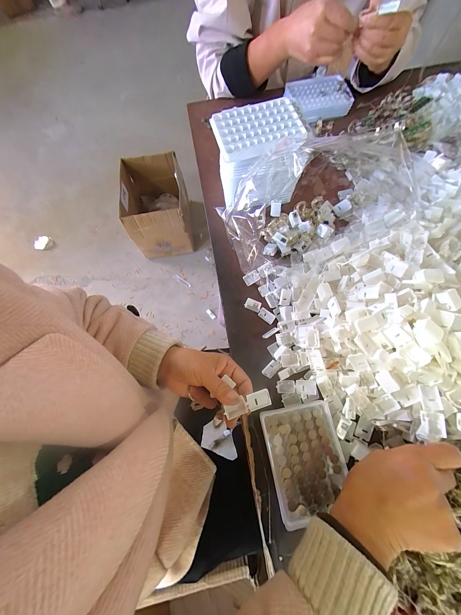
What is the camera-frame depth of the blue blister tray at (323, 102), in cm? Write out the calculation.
Edges: (284, 95), (353, 96)
Physical size parallel to the image plane: about 16.0 cm
Apparent size = sqrt((353 - 284)^2 + (96 - 95)^2) = 69 px
Focal length: about 220 px
Distance from the camera = focal length * physical size / apparent size = 220 * 16.0 / 69 = 51.0 cm
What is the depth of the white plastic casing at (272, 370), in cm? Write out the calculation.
Edges: (264, 376), (278, 362)
Physical size parallel to the image plane: about 3.0 cm
Apparent size = sqrt((278 - 264)^2 + (376 - 362)^2) = 20 px
Distance from the camera = focal length * physical size / apparent size = 220 * 3.0 / 20 = 33.0 cm
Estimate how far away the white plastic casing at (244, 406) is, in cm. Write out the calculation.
Edges: (223, 413), (270, 396)
Physical size parallel to the image plane: about 5.9 cm
Apparent size = sqrt((270 - 223)^2 + (413 - 396)^2) = 50 px
Distance from the camera = focal length * physical size / apparent size = 220 * 5.9 / 50 = 26.0 cm
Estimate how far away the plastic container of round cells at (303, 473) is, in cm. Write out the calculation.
Edges: (280, 408), (305, 527)
Physical size parallel to the image plane: about 16.3 cm
Apparent size = sqrt((305 - 280)^2 + (527 - 408)^2) = 122 px
Distance from the camera = focal length * physical size / apparent size = 220 * 16.3 / 122 = 29.4 cm
